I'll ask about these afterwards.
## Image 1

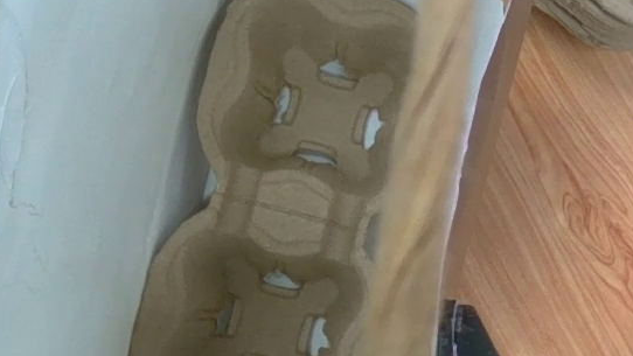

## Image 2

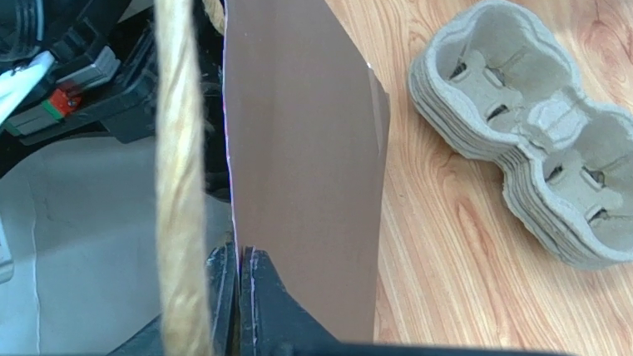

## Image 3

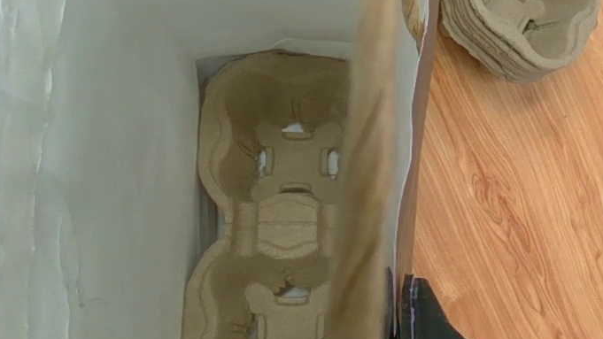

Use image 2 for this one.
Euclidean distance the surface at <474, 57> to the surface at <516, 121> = 7.1 centimeters
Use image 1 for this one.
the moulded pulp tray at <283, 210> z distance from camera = 34.5 centimeters
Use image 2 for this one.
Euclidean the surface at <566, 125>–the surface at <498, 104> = 5.7 centimeters
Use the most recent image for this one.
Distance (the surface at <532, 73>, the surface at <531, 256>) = 15.6 centimeters
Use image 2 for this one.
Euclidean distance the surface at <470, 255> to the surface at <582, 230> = 8.9 centimeters
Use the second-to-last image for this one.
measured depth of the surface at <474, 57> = 46.1 centimeters
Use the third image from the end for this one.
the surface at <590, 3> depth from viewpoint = 33.6 centimeters
